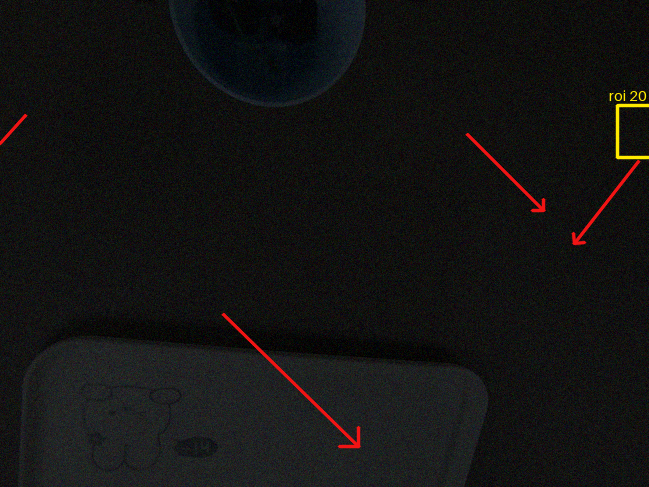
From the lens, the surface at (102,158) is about 26.3 cm away.
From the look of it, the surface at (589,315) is 36.0 cm from the camera.
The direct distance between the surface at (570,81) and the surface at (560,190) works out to 7.2 cm.
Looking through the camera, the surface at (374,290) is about 31.8 cm away.
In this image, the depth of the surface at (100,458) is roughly 30.5 cm.
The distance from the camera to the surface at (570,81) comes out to 31.0 cm.
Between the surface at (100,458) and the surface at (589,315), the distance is 36.4 cm.
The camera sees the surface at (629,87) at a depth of 32.0 cm.
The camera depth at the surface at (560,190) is 32.8 cm.
